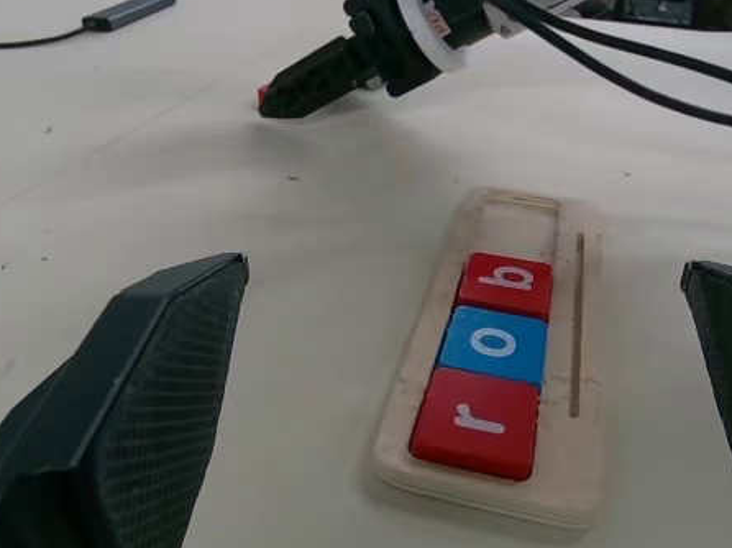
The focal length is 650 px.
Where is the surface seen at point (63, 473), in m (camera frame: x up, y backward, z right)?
(-0.017, -0.058, -0.026)

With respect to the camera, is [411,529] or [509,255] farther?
[509,255]

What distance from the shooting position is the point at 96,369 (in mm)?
67

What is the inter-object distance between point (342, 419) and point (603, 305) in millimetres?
115

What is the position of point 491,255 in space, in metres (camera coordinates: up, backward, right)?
(0.008, -0.256, 0.050)

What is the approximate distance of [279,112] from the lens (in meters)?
0.378

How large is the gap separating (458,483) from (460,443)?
0.011 meters

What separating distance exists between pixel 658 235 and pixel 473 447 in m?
0.167

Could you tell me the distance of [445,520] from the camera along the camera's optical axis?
181 millimetres

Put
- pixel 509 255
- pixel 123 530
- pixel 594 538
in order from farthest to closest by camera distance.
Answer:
pixel 509 255 → pixel 594 538 → pixel 123 530

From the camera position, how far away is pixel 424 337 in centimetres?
22.6

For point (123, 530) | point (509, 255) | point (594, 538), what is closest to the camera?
point (123, 530)

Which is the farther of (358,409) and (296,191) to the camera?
(296,191)

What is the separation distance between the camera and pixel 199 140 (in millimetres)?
374

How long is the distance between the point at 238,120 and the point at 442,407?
0.867ft

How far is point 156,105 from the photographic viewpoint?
419mm

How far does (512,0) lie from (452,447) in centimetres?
20.0

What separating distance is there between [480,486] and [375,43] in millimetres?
238

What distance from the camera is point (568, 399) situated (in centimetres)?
20.2

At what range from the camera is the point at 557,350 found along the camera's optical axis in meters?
0.220

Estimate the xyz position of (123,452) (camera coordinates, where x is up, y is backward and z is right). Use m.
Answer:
(-0.017, -0.065, -0.023)

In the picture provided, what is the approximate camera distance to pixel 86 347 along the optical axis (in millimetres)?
71

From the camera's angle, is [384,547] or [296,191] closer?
[384,547]
